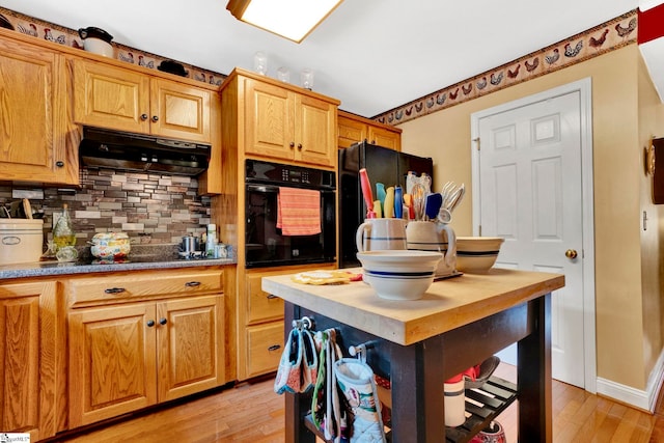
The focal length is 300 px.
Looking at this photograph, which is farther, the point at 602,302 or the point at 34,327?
the point at 602,302

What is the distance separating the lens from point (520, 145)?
2393 millimetres

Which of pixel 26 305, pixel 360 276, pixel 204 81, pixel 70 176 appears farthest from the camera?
pixel 204 81

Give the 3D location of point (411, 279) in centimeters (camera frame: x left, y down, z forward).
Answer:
(-17, 12, 64)

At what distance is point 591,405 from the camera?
1867mm

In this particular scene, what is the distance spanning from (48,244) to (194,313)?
103cm

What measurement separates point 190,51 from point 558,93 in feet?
8.93

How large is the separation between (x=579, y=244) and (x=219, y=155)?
8.67 ft

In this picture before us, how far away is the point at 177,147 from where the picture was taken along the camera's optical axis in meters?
2.10

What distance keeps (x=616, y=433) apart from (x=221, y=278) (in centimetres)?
240

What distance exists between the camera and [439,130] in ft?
9.90

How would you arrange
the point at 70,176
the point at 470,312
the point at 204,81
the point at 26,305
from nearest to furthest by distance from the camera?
the point at 470,312 < the point at 26,305 < the point at 70,176 < the point at 204,81

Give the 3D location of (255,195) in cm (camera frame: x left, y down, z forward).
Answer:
(54, -18, 214)

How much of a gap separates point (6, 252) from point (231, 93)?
5.34 feet

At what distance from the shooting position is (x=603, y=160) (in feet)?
6.52

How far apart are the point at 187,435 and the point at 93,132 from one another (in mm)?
1818

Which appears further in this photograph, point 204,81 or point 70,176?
point 204,81

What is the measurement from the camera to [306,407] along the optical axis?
37.0 inches

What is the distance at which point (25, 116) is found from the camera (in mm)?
1729

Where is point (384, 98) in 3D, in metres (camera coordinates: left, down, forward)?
(-0.54, -1.28, 3.15)

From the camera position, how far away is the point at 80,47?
209 cm

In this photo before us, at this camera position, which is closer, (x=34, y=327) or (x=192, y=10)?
(x=34, y=327)

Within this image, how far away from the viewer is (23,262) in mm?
1774
